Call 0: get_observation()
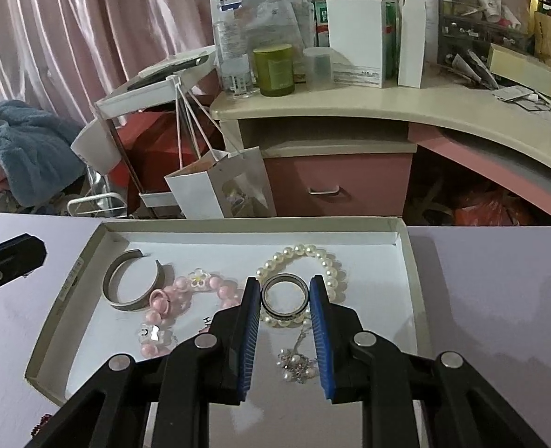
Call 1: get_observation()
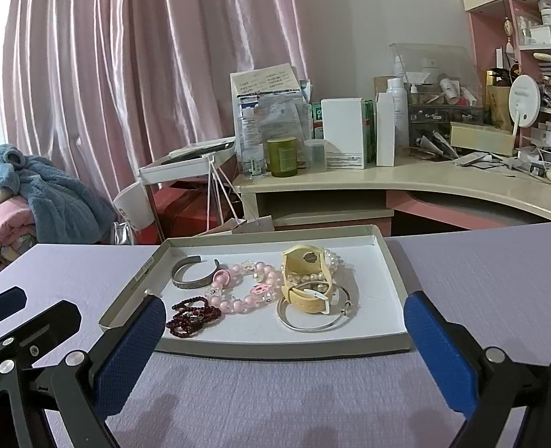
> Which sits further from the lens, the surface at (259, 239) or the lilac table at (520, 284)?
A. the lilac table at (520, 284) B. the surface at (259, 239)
B
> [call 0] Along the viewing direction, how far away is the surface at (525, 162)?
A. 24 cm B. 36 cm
B
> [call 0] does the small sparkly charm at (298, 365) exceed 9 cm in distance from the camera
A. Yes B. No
A
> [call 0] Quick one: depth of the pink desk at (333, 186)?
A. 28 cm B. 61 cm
B
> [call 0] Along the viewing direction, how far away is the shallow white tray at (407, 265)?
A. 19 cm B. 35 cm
A
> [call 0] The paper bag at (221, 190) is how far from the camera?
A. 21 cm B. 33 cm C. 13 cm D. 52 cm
D
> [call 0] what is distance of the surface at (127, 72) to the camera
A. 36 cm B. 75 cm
B
